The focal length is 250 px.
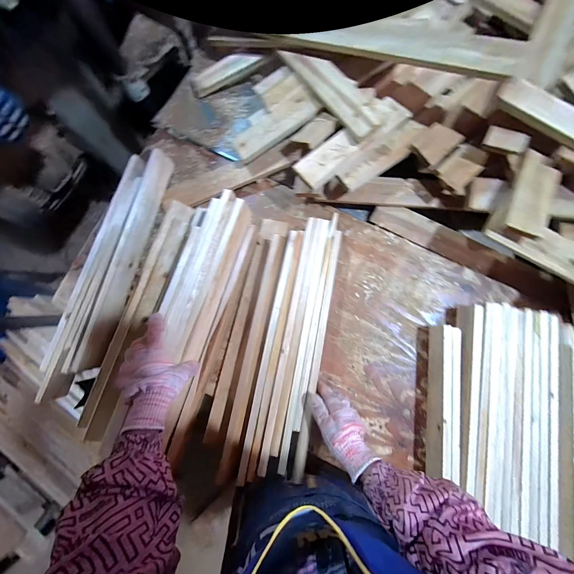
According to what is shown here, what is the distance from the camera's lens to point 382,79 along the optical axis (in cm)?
55.0

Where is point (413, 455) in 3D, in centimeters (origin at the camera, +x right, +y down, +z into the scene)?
(25.5, 34.0, 51.2)

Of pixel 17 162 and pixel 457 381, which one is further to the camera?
pixel 17 162

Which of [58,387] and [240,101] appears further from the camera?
[240,101]

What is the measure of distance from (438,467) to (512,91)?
26.78 inches

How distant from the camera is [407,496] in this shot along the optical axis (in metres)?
0.33

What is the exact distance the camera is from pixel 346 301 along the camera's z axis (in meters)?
0.57

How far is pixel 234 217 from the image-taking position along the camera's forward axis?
47.7cm

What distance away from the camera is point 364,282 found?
57.5 cm

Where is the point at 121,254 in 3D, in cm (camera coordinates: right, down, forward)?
(-35.7, -7.0, 54.8)

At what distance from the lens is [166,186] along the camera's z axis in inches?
24.40

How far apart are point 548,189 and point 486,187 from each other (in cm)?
8.8

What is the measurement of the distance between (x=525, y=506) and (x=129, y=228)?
0.93 m

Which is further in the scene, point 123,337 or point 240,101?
point 240,101

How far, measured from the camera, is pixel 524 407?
0.47m

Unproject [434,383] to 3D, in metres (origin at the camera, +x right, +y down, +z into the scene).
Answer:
(0.295, 0.193, 0.506)

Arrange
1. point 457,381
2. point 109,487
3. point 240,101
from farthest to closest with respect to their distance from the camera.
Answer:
point 240,101
point 457,381
point 109,487

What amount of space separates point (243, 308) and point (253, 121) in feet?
1.41

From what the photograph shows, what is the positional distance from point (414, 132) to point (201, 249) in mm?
496

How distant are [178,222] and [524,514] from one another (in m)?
0.87

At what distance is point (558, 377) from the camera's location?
1.545 feet

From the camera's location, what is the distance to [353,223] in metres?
0.60

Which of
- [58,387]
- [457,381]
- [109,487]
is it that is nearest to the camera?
[109,487]
